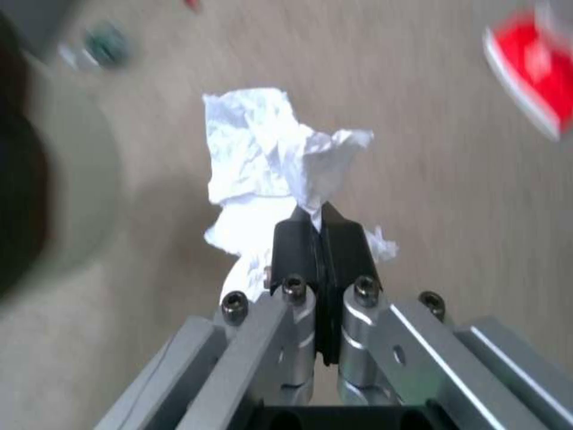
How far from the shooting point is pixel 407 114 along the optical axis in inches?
20.77

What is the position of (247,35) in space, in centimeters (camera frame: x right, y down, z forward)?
(-9.5, -32.7, 70.4)

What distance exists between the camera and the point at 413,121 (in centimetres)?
52.0

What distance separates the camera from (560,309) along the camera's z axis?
37.7 centimetres

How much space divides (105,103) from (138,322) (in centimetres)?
48.9

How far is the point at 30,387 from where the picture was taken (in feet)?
1.69

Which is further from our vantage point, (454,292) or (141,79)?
(141,79)

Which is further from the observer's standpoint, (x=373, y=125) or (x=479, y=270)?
(x=373, y=125)

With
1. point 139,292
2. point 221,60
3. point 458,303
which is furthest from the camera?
point 221,60

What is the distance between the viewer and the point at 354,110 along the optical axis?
1.831 ft

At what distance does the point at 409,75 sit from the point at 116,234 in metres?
0.63

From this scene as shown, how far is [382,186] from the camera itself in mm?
491

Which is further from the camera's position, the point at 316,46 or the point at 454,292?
the point at 316,46

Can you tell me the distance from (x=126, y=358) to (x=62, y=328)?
0.16 meters

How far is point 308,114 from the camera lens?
1.893ft

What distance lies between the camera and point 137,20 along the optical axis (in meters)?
0.85

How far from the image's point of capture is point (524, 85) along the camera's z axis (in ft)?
1.56

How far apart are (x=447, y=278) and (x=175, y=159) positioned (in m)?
0.54

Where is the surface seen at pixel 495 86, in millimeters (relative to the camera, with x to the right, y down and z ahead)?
(371, -169, 506)

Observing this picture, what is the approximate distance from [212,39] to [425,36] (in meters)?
0.50

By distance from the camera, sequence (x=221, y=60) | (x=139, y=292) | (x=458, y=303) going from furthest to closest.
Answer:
(x=221, y=60)
(x=139, y=292)
(x=458, y=303)

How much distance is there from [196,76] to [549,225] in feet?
2.34

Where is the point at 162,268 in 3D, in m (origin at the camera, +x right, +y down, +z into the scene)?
(-0.231, 0.076, 0.536)
